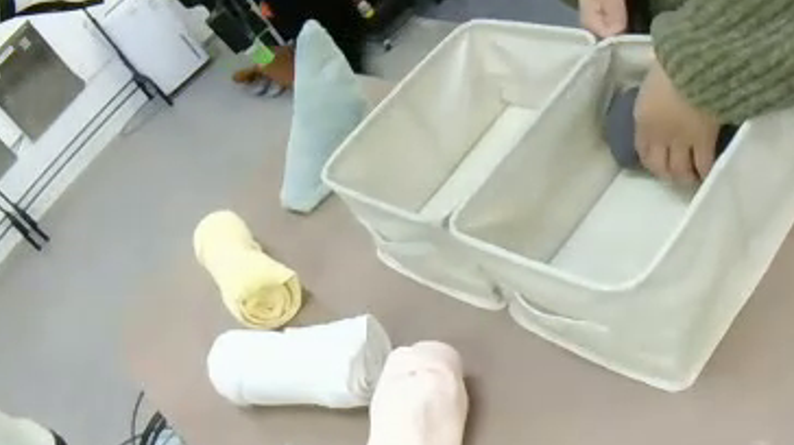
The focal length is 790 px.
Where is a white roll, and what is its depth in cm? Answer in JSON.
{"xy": [328, 367], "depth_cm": 76.1}
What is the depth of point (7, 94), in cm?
356.1
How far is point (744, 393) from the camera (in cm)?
62.9
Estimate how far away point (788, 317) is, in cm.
65.6
